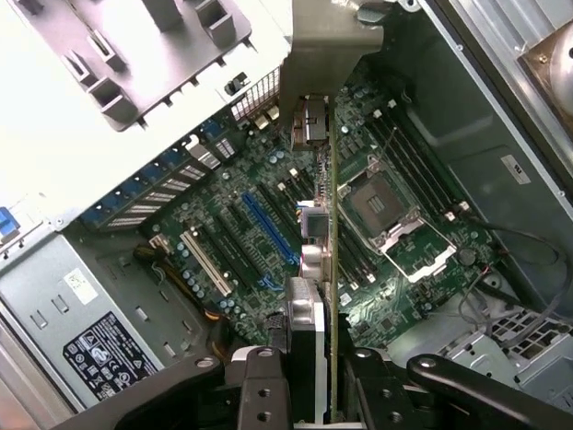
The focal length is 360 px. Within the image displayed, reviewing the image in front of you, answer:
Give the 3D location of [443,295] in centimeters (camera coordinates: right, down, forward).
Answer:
(18.7, 9.5, 42.9)

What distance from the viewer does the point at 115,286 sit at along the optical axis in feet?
0.95

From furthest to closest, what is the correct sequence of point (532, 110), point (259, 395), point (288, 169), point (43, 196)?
point (532, 110), point (288, 169), point (43, 196), point (259, 395)

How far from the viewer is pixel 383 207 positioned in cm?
42.4

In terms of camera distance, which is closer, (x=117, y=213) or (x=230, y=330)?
(x=117, y=213)

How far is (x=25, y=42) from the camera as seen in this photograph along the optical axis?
432mm

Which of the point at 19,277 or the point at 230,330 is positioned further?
the point at 230,330

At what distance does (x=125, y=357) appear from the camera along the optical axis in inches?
10.78

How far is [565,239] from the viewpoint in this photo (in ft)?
1.03

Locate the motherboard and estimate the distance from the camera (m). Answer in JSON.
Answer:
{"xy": [222, 223], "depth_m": 0.413}

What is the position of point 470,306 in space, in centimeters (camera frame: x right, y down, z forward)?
(22.7, 11.3, 44.4)

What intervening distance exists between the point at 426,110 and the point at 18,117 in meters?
0.47

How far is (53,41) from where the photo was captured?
42.6 cm

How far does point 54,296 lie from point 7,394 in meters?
0.28

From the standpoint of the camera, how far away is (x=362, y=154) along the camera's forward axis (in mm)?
423

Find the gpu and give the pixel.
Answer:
[330,223]

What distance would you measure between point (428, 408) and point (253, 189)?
1.125 ft

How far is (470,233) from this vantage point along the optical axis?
1.407 ft

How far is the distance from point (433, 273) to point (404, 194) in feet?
0.33
